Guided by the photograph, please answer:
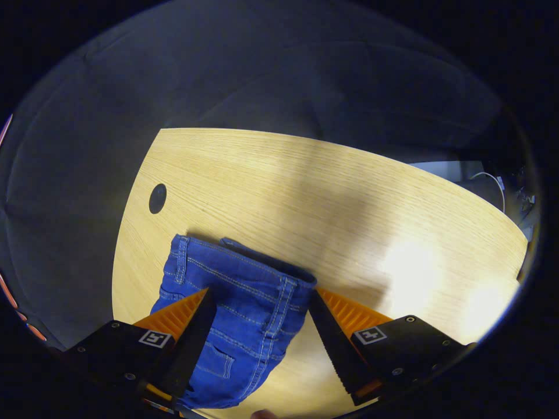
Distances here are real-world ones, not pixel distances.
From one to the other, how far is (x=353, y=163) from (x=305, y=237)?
78mm

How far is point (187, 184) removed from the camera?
0.219 m

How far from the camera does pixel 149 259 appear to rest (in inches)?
8.94

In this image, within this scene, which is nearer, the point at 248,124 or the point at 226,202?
the point at 226,202

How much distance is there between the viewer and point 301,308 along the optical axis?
11.8 cm

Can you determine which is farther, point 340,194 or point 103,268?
point 103,268

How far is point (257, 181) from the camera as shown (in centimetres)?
17.4

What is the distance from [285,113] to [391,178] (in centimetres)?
41.2

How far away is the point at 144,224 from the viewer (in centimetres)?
25.1

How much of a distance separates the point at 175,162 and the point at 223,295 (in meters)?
0.229

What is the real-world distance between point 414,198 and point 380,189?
0.098 ft

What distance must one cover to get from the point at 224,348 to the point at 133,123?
42.5 centimetres

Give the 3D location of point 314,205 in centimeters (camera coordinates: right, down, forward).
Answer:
(2.8, -0.4, 14.7)

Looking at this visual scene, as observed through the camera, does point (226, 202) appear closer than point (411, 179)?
No

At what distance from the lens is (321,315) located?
0.103 m

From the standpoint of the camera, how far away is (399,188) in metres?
0.122

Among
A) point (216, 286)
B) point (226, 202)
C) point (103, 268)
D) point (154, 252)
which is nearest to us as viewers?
point (216, 286)

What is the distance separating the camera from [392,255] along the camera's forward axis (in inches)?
4.53

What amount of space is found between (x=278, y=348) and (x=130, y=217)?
36.2 cm

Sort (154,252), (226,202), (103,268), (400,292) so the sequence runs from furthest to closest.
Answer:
1. (103,268)
2. (154,252)
3. (226,202)
4. (400,292)

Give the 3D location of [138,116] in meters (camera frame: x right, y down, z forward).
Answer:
(-0.264, -0.213, 0.240)

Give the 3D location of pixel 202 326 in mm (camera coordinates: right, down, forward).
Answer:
(-50, 93, 97)

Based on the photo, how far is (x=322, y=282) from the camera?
13.1 centimetres
